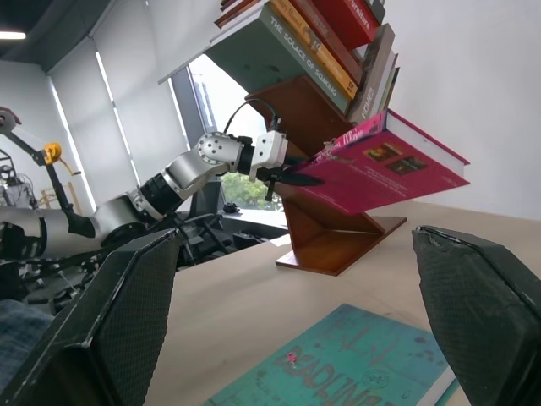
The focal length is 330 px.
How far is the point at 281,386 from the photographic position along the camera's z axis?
1.033ft

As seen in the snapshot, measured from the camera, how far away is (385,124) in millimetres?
363

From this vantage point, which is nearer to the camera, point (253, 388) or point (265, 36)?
point (253, 388)

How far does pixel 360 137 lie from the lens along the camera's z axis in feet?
1.280

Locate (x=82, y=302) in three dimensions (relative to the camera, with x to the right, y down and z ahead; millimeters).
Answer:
(-36, 19, 64)

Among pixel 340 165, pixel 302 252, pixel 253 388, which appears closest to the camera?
pixel 253 388

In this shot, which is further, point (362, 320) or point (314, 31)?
point (314, 31)

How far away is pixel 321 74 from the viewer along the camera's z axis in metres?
0.524

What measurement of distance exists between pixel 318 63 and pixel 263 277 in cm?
37.8

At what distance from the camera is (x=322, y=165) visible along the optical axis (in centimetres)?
46.1

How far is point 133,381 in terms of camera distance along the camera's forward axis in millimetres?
67

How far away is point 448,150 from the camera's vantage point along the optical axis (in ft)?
1.329

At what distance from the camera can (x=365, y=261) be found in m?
0.580

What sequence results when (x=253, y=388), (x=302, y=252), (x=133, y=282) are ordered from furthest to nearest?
(x=302, y=252), (x=253, y=388), (x=133, y=282)

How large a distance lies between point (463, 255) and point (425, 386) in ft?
0.872

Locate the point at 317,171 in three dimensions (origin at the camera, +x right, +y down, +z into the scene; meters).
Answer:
(0.074, -0.045, 0.478)

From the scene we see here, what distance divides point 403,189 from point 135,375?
451mm

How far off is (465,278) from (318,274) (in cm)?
51.2

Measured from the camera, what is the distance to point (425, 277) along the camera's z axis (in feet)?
0.305

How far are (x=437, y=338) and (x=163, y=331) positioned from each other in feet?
0.235

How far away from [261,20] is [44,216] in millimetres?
383

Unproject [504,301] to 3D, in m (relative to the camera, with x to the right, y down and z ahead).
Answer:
(0.045, 0.019, 0.062)
